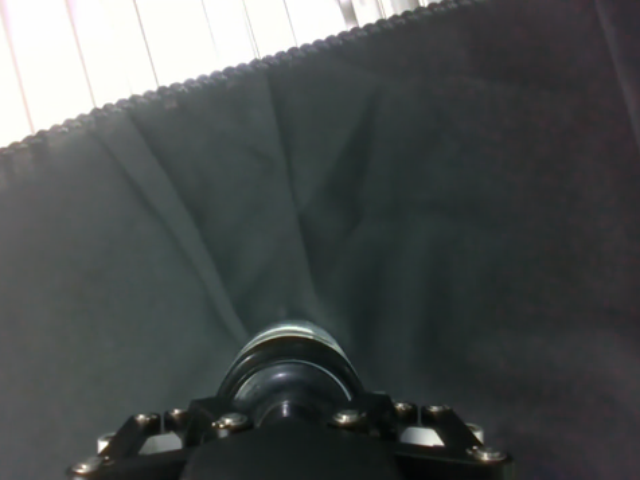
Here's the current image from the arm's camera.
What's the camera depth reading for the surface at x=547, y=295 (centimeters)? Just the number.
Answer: 36
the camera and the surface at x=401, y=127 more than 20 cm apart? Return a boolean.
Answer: true
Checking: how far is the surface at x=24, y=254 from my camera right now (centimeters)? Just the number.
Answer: 35
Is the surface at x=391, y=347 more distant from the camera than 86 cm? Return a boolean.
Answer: false
